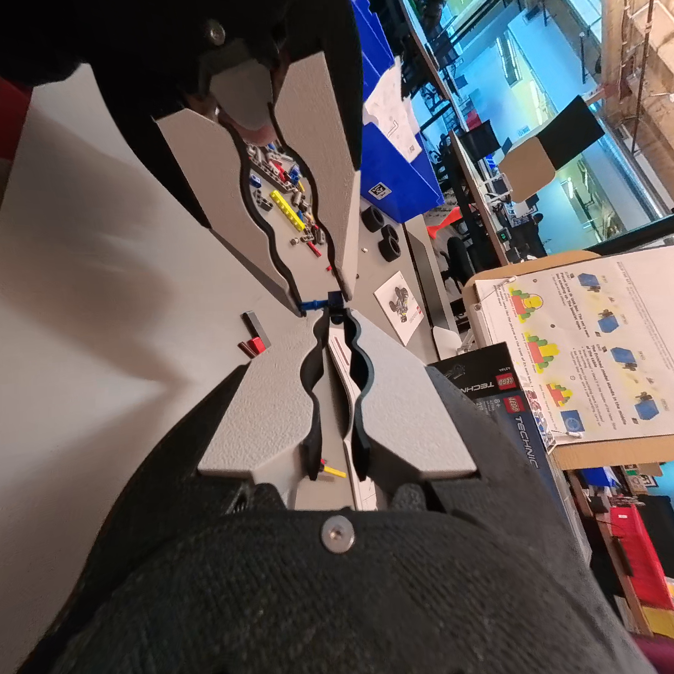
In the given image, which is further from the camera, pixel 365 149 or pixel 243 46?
pixel 365 149

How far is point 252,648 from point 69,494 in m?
0.17

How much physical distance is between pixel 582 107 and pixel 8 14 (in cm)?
223.6

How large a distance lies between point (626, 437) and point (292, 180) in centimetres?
58.7

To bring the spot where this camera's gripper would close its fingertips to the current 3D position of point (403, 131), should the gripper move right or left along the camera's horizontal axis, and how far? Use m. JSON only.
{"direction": "right", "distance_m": 0.144}

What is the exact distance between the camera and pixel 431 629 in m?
0.04

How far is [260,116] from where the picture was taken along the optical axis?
13.5 cm

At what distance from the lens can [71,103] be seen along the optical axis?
207 millimetres

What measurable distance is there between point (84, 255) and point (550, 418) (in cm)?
57.7

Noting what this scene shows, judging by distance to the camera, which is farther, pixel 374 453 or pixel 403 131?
pixel 403 131

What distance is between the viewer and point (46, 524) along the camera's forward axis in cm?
13.5

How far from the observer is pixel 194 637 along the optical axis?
1.54 inches

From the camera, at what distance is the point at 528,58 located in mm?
4733

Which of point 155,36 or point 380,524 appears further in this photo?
point 155,36

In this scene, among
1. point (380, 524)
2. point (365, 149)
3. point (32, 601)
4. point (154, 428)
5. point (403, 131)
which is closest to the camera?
point (380, 524)

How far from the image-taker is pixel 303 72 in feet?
0.35

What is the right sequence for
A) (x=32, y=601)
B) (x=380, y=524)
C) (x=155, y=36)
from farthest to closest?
(x=32, y=601), (x=155, y=36), (x=380, y=524)

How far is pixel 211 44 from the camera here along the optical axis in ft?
0.32

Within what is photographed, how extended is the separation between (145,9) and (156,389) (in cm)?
18.0

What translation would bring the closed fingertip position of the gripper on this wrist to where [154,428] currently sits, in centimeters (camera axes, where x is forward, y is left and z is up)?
(2.7, 11.6, -7.3)

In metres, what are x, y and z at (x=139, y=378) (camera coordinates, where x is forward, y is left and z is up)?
(0.183, 0.128, -0.027)

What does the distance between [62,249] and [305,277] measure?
0.21 meters

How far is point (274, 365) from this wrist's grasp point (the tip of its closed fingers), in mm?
67

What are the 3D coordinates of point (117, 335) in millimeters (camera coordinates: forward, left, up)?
(182, 141, 1)

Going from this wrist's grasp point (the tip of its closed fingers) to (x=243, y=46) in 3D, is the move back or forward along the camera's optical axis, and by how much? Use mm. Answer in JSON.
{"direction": "back", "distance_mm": 52}

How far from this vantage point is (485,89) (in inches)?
196.47

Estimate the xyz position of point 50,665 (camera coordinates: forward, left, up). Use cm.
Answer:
(3.9, 4.0, -4.6)
